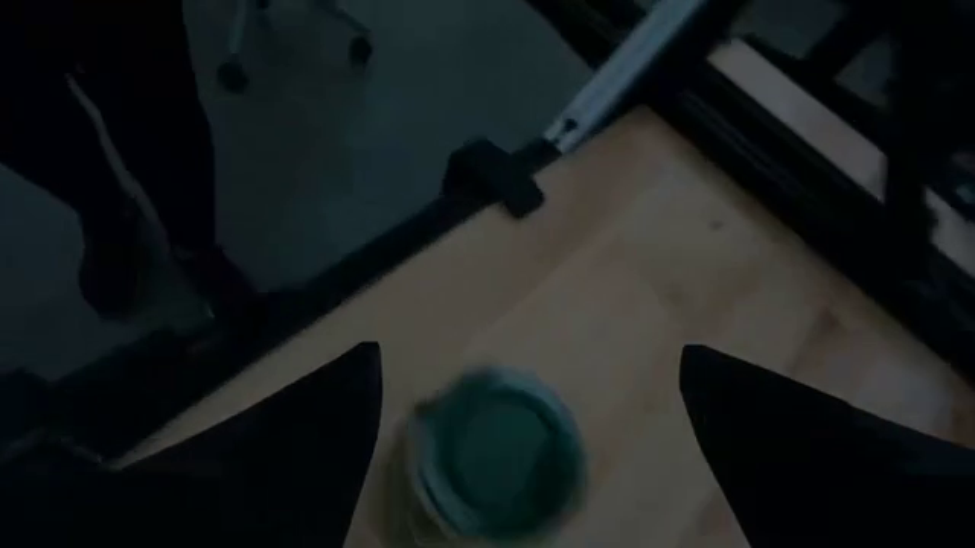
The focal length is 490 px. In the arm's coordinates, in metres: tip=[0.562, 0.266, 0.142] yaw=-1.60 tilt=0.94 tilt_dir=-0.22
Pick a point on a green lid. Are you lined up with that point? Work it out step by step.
Green lid: at (495, 455)
Where the gripper would land if it went straight down: (502, 401)
Gap right in the image: about -0.002 m
Gap up in the image: about -0.014 m
Image right, in the arm's axes = (cos(yaw), sin(yaw)) = (cos(-1.60), sin(-1.60)) = (-0.029, -1.000)
Image up, in the arm's axes = (-sin(yaw), cos(yaw)) = (1.000, -0.029)
Move = gap right * image right + gap up * image up = -0.002 * (-0.029, -1.000) + (-0.014) * (1.000, -0.029) = (-0.014, 0.002) m
Goal = tip + move = (0.562, 0.266) + (-0.014, 0.002) = (0.548, 0.268) m
Distance to move = sqrt((-0.014)^2 + 0.002^2) = 0.014 m
Lined up (within 0.02 m)? 0.014 < 0.02, so yes
